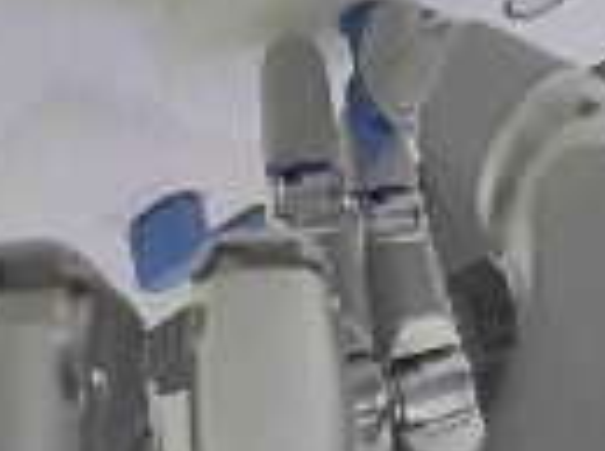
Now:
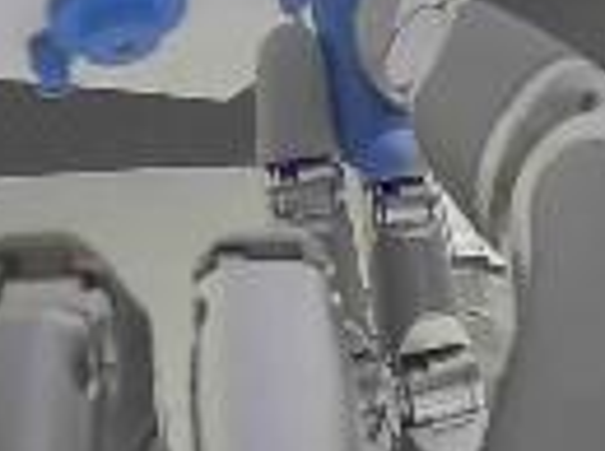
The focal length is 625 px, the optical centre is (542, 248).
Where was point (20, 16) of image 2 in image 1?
out of view
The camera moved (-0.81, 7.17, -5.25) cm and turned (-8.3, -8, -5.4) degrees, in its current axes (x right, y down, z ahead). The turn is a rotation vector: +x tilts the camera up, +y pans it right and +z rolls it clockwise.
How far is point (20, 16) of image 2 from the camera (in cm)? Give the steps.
Match in image 1: out of view, so can't triangulate
Estimated depth ≈ 20.6 cm
